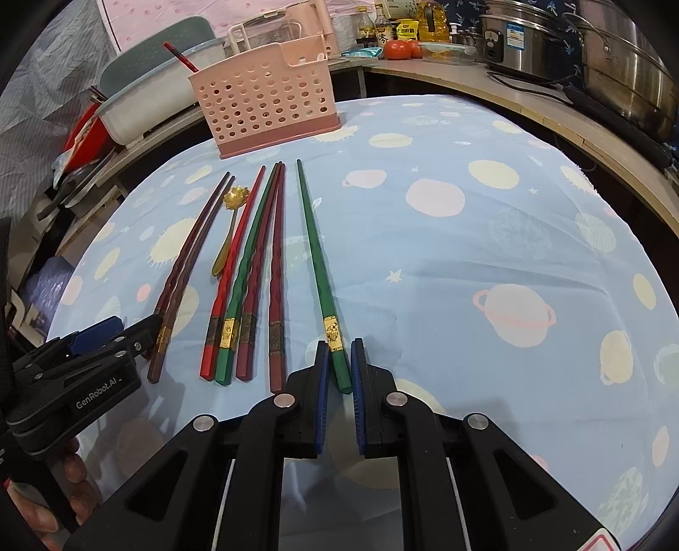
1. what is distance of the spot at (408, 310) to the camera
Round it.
The depth of the spot at (408, 310) is 13 centimetres.
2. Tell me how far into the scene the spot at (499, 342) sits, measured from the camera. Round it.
Relative to the camera, the spot at (499, 342) sits at a depth of 11 centimetres.
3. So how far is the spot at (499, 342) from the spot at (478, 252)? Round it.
distance from the spot at (499, 342) to the spot at (478, 252) is roughly 6 centimetres
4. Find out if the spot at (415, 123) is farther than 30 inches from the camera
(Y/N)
N.
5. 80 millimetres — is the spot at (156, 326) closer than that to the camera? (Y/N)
N.
